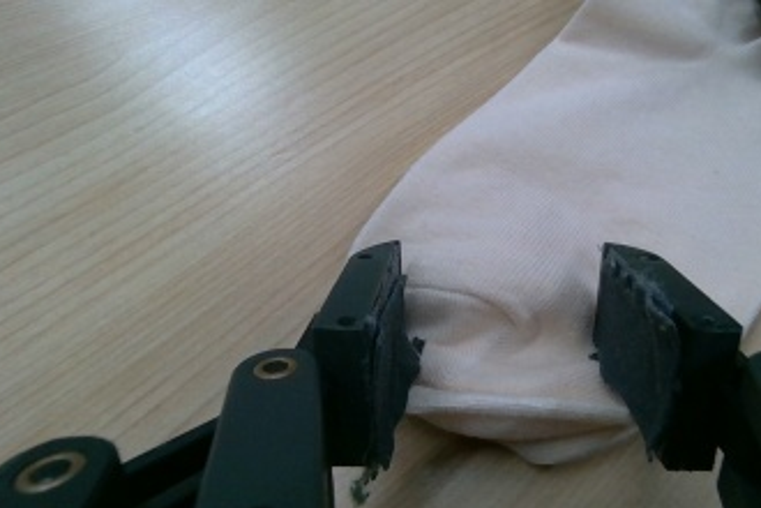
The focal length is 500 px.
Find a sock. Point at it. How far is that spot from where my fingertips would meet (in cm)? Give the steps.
Where the fingertips would meet: pixel (496, 286), depth ≈ 11.2 cm
Sock: pixel (653, 144), depth ≈ 12.7 cm
Ahead = object depth - fingertip depth = 12.7 - 11.2 = 1.5 cm
Right of the fingertips ≈ 4.2 cm
Down from the fingertips ≈ -3.6 cm
Distance = √(ahead² + right² + down²) = √(1.5² + 4.2² + (-3.6)²) = 5.7 cm
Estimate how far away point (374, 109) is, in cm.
14.9
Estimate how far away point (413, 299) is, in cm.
9.8
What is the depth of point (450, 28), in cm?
16.9
